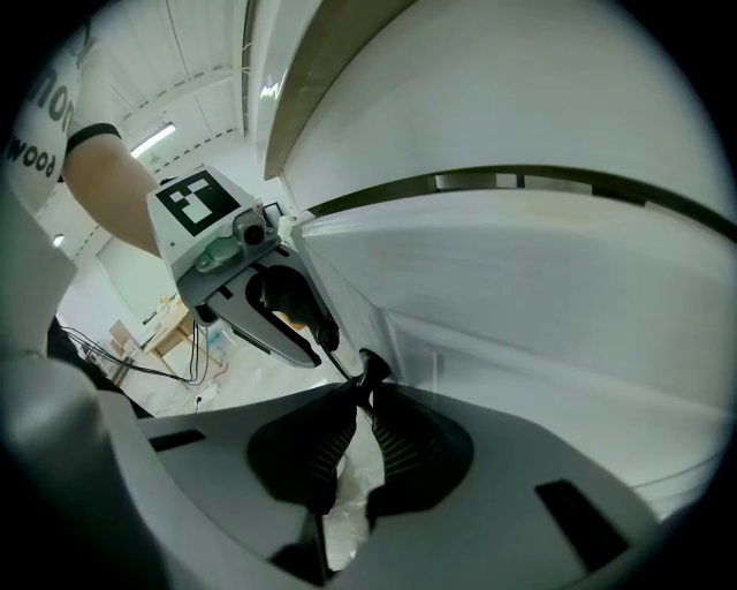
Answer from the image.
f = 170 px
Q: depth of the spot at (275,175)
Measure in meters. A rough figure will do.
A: 0.29 m
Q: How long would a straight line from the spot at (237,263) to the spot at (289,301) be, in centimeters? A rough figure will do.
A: 6 cm
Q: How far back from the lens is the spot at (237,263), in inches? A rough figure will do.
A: 5 in
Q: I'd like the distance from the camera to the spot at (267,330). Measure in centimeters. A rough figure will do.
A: 12 cm
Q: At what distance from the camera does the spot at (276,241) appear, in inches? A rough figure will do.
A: 6 in
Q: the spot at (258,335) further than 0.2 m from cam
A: no
